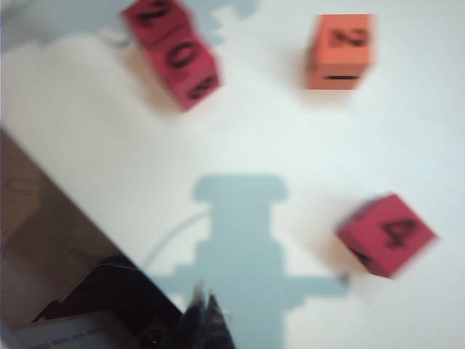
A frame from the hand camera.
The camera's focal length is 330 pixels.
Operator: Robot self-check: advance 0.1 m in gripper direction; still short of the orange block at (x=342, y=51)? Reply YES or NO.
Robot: YES
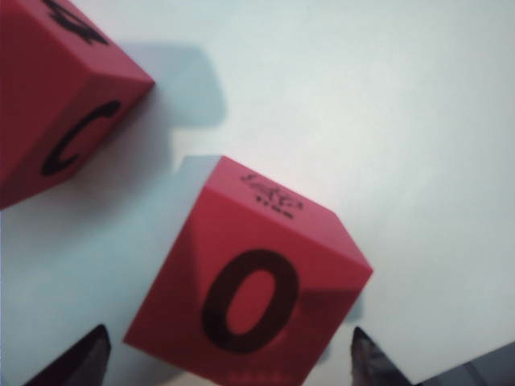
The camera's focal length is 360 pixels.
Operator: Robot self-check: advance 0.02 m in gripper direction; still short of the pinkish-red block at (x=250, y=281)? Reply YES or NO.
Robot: NO
